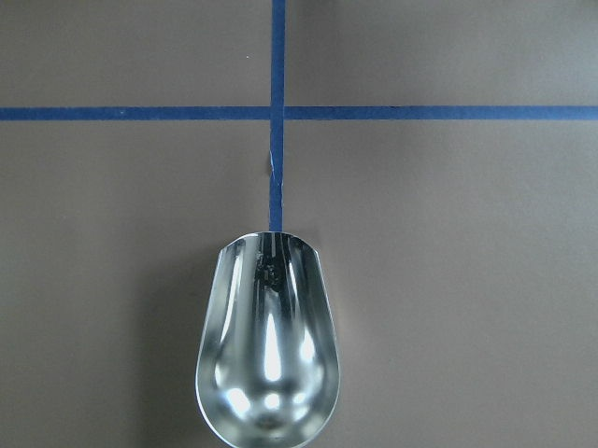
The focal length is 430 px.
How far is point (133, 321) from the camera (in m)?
0.334
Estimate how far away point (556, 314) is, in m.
0.322
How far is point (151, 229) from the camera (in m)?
0.332
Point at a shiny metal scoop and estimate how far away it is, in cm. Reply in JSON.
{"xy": [268, 373], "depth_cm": 30.8}
